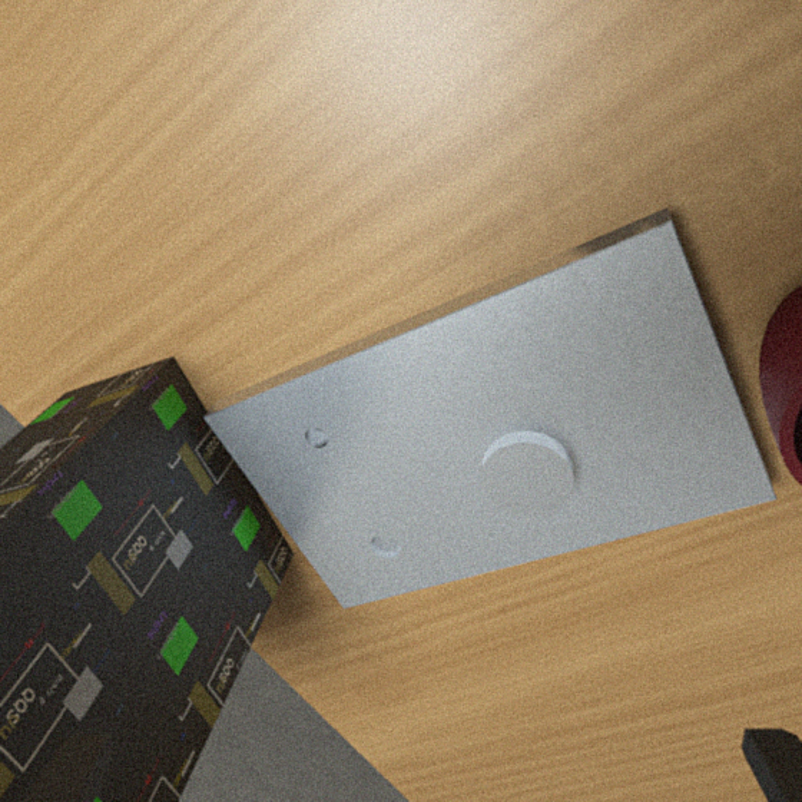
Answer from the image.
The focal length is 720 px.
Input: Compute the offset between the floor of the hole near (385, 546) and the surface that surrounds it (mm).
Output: 4 mm
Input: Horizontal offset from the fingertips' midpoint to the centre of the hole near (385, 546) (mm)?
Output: 114 mm
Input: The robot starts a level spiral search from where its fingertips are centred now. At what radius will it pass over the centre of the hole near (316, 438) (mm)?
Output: 88 mm
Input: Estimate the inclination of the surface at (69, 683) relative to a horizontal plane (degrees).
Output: 90 deg
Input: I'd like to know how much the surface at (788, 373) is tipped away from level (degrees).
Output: 89 deg
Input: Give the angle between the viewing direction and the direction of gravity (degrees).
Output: 33 deg
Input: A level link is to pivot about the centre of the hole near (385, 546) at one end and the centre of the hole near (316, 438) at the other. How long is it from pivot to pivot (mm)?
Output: 56 mm
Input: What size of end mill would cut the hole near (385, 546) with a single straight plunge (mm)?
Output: 12 mm
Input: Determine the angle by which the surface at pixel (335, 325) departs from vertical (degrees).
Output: 90 deg
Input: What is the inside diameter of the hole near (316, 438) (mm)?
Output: 9 mm
